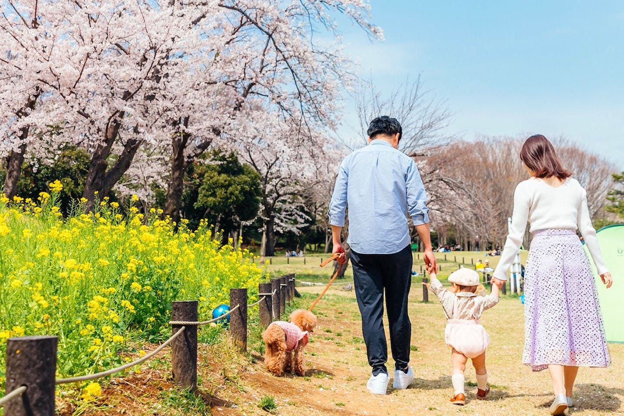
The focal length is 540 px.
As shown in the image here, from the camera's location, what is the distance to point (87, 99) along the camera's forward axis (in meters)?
11.7

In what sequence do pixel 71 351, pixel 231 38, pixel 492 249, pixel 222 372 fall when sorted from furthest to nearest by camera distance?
pixel 492 249
pixel 231 38
pixel 222 372
pixel 71 351

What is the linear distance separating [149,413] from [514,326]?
23.8 ft

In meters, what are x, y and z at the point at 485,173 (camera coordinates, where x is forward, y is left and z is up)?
(33.66, -10.76, 2.17)

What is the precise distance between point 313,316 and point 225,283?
5.08 ft

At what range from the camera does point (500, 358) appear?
5973mm

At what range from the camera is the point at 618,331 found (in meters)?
6.74

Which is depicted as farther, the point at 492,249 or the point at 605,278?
the point at 492,249

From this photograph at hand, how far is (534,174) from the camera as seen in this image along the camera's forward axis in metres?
3.83

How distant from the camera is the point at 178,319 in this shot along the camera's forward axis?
10.3ft

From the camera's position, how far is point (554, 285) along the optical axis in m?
3.66

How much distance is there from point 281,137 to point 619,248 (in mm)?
14415

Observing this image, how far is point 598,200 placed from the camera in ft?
110

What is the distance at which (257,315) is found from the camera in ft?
21.0

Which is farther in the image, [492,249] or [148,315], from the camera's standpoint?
[492,249]

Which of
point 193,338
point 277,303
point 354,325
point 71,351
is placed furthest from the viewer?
point 354,325

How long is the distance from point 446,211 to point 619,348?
1575 cm

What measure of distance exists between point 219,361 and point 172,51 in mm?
9779

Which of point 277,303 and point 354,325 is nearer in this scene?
point 277,303

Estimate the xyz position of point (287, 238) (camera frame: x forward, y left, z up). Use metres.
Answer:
(43.91, 1.95, -2.44)

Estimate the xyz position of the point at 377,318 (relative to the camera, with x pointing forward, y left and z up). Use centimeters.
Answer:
(410, -49, -83)

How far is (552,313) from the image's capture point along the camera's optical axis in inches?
143

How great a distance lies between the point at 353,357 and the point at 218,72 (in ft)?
33.1
